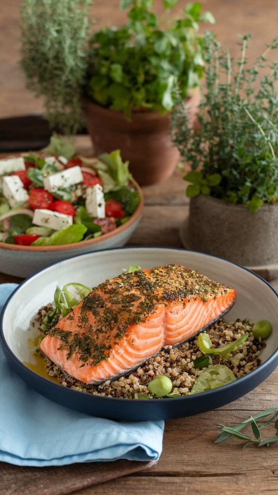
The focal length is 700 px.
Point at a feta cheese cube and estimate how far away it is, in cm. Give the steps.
Location: (51, 219)
Endpoints: (33, 217), (73, 222)
Size in pixels = √((73 - 33)² + (222 - 217)²) = 40 px
Physical size ≈ 4.2 cm
Distance from the camera = focal length · physical size / size in pixels = 700 · 4.2 / 40 = 73.5 cm
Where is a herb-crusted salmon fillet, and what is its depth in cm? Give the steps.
Location: (133, 321)
Endpoints: (49, 357), (226, 285)
Size in pixels = √((226 - 49)² + (357 - 285)²) = 191 px
Physical size ≈ 16.5 cm
Distance from the camera = focal length · physical size / size in pixels = 700 · 16.5 / 191 = 60.5 cm
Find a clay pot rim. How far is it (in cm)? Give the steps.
Location: (135, 109)
Endpoints: (83, 109), (199, 93)
Size in pixels = √((199 - 83)² + (109 - 93)²) = 117 px
Physical size ≈ 14.4 cm
Distance from the camera = focal length · physical size / size in pixels = 700 · 14.4 / 117 = 86.2 cm
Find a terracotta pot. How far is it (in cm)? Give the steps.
Location: (138, 139)
Endpoints: (87, 123), (177, 151)
Size in pixels = √((177 - 87)² + (151 - 123)²) = 94 px
Physical size ≈ 12.0 cm
Distance from the camera = focal length · physical size / size in pixels = 700 · 12.0 / 94 = 89.4 cm
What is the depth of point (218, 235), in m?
0.745
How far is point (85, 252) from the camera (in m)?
0.714
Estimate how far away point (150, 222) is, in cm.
86.3
